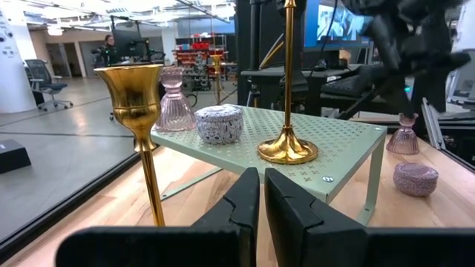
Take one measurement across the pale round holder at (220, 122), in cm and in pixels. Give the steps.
True size ≈ 6.0 cm
Opposite edges: (197, 128), (242, 121)
Size in the image = sqrt((242 - 197)^2 + (128 - 121)^2) = 46 px
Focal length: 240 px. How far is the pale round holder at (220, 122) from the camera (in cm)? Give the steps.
Depth = focal length * true size / size in the image = 240 * 6.0 / 46 = 31.3 cm
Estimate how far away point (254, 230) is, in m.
0.066
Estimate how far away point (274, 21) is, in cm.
103.4
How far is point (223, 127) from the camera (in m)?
0.303
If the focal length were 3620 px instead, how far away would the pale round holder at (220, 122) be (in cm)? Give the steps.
Depth = focal length * true size / size in the image = 3620 * 6.0 / 46 = 472.2 cm
